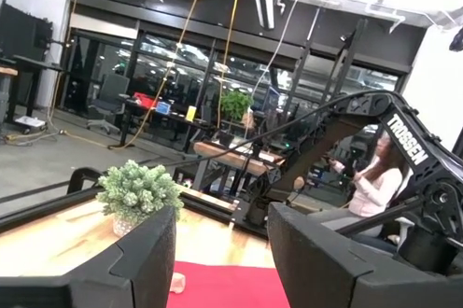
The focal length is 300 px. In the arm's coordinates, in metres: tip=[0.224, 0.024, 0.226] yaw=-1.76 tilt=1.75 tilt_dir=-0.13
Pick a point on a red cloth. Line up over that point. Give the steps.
Red cloth: at (231, 298)
Going straight down, the gripper lands: below the image
Gap right in the image ≈ 0.128 m
Gap up in the image ≈ 0.326 m
Image right, in the arm's axes = (cos(yaw), sin(yaw)) = (cos(-1.76), sin(-1.76)) = (-0.188, -0.982)
Image up, in the arm's axes = (-sin(yaw), cos(yaw)) = (0.982, -0.188)
Move = gap right × image right + gap up × image up = 0.128 × (-0.188, -0.982) + 0.326 × (0.982, -0.188) = (0.296, -0.187) m
New position = tip + move = (0.224, 0.024) + (0.296, -0.187) = (0.520, -0.163) m
Distance to move = √(0.296² + (-0.187)²) = 0.350 m
Lined up before the move (within 0.02 m)? 0.350 ≥ 0.02, so no
